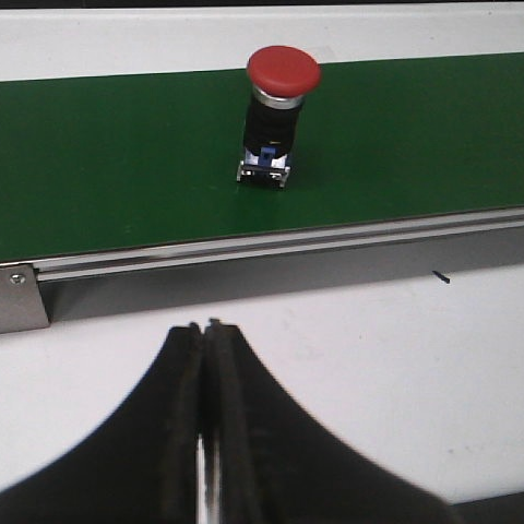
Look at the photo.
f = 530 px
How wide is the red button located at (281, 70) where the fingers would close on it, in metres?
Approximately 0.037m
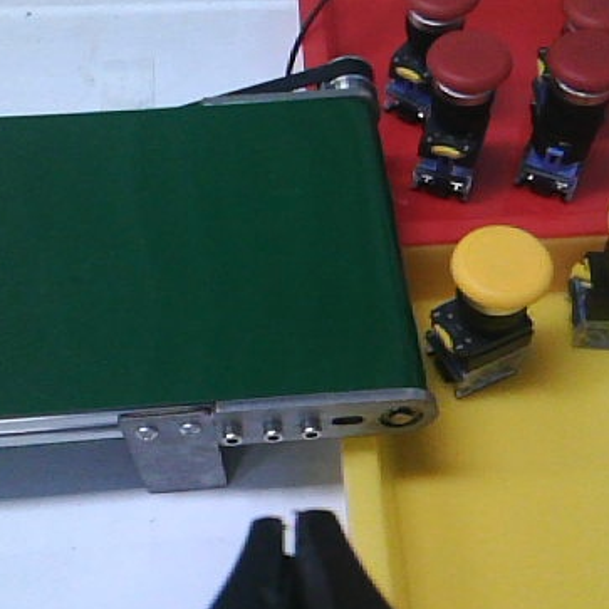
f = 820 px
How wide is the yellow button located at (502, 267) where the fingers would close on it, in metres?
Approximately 0.036m
